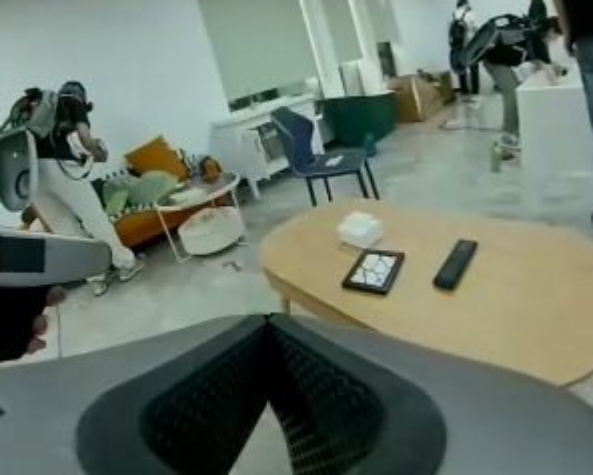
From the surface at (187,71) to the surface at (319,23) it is 6.8ft.
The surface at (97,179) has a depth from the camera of 7.6ft.
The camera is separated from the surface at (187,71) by 8.4ft.
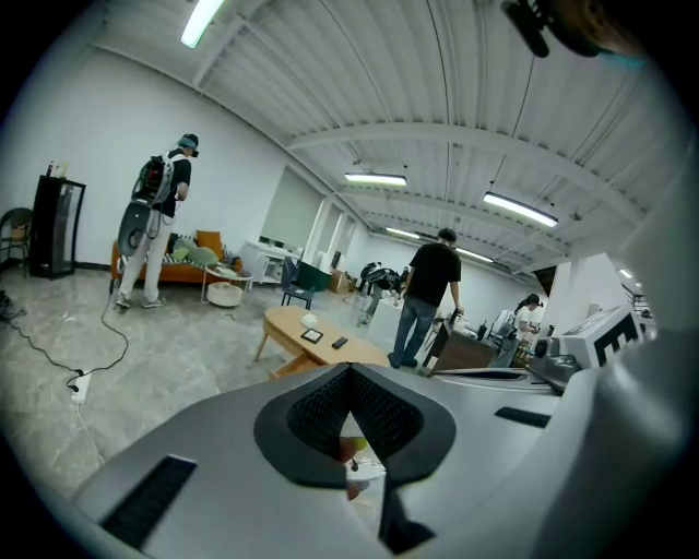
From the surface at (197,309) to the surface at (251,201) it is 6.9ft.
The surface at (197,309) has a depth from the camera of 4.7ft.
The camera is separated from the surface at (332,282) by 16.4ft.
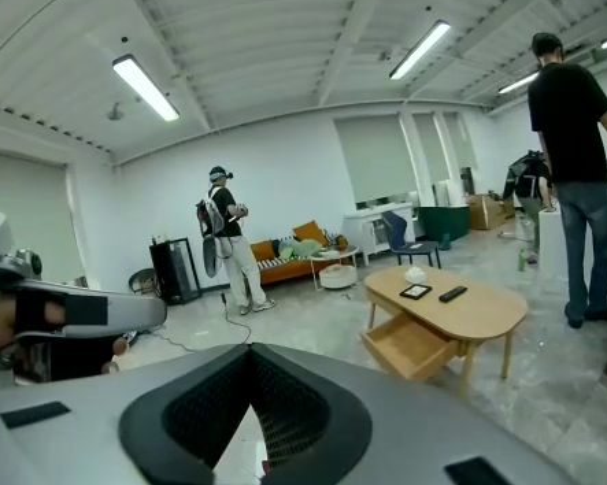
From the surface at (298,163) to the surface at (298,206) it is 2.4ft.
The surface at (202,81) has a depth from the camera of 6.5ft.
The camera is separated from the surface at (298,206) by 11.4ft.
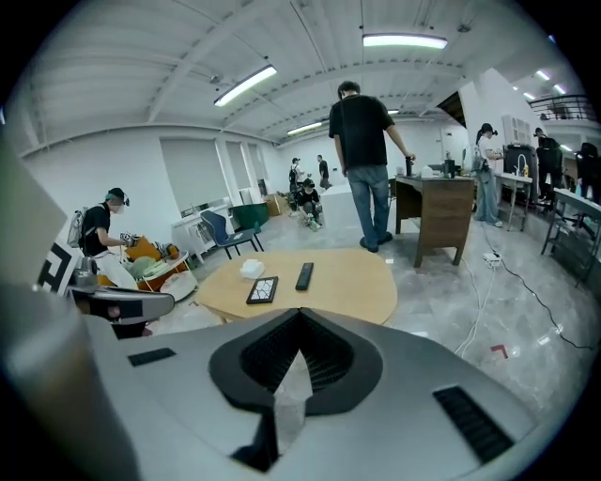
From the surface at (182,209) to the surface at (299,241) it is 7.9ft.
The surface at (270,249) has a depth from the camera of 7.0ft.
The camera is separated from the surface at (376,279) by 1.6ft.
